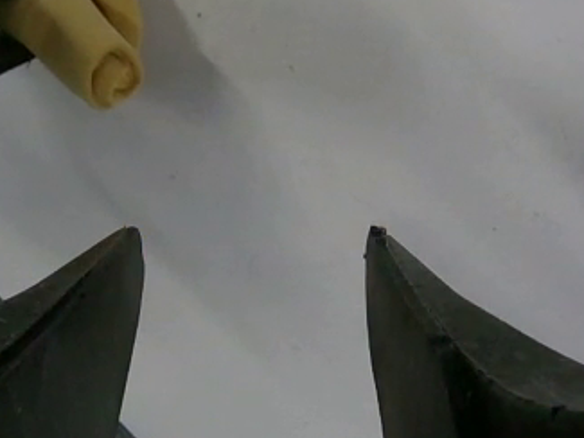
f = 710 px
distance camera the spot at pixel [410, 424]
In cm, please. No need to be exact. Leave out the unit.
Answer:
10
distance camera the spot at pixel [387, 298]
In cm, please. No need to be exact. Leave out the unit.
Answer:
12
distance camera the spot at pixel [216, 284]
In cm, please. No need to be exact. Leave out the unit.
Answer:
35
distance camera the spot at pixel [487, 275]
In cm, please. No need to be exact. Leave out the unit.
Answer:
30
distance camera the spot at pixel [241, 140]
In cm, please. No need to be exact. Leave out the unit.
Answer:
31
